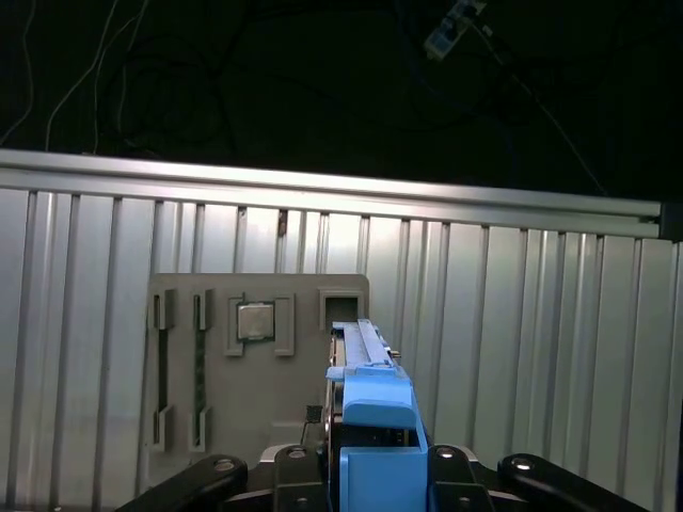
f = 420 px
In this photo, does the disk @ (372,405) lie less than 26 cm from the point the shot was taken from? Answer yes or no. yes
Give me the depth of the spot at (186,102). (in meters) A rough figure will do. 1.26 m
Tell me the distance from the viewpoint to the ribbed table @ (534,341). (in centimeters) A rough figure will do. 42 cm
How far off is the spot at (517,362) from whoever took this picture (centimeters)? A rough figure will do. 42 cm
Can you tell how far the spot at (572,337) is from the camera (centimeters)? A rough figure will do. 42 cm
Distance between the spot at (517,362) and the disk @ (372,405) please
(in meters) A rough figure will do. 0.36 m
